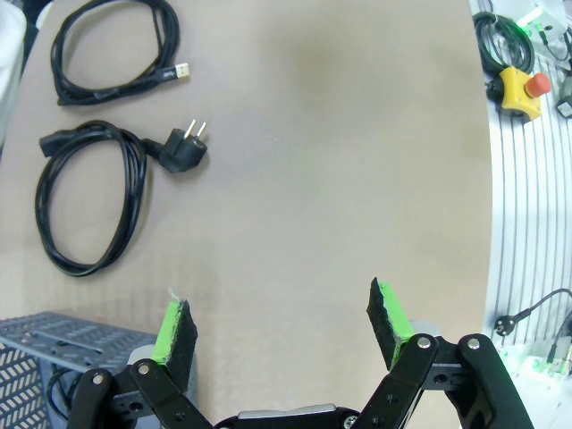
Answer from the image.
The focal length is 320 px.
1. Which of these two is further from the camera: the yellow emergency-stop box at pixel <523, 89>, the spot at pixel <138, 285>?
yellow emergency-stop box at pixel <523, 89>
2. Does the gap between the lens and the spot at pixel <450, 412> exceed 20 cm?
Yes
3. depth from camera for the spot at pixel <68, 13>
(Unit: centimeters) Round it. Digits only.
32
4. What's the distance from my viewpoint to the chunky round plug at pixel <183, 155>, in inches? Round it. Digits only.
11
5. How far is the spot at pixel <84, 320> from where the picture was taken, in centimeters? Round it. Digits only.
29
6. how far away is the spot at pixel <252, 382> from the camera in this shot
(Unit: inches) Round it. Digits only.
11
